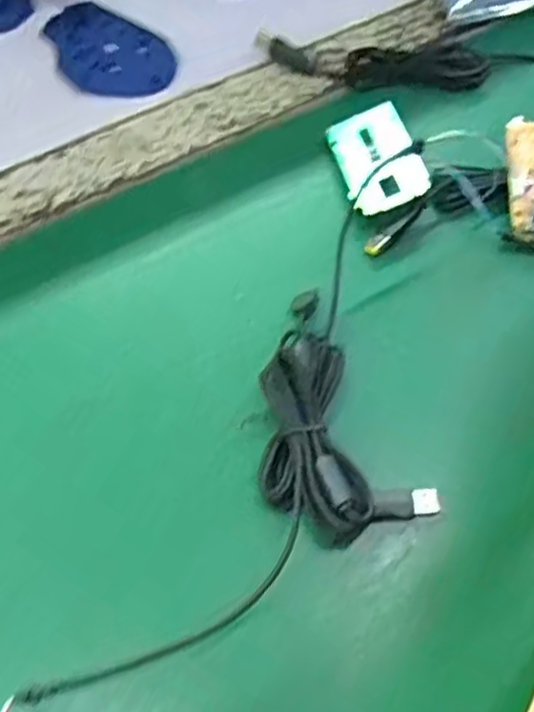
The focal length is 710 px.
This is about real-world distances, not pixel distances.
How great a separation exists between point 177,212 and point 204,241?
0.026 m

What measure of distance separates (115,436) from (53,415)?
0.040m

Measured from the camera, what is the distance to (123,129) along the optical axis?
48.3cm

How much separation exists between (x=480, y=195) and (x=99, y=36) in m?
0.307

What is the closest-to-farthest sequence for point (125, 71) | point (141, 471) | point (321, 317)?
point (321, 317), point (141, 471), point (125, 71)

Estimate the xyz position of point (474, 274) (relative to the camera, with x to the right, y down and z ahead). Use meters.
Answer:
(0.128, -0.050, 0.434)

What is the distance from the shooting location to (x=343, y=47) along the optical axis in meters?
0.517

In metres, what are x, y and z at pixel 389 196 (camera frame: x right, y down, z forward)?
(0.077, -0.100, 0.441)

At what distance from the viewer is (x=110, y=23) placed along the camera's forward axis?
540 mm

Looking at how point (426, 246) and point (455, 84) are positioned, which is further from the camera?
point (455, 84)

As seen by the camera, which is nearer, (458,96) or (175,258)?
(175,258)

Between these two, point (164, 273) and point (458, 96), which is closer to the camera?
point (164, 273)

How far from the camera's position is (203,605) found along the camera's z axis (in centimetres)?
47.5

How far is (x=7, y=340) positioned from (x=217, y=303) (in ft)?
0.418

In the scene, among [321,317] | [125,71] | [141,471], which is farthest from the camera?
[125,71]

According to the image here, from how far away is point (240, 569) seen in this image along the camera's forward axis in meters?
0.469

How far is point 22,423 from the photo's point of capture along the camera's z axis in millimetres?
446

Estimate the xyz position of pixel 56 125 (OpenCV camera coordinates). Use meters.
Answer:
(-0.147, -0.161, 0.499)

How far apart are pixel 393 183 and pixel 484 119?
12.1 centimetres

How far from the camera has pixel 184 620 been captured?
478 millimetres

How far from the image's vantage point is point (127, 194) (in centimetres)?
42.6

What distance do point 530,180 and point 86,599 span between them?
0.394 metres

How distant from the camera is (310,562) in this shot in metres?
0.358
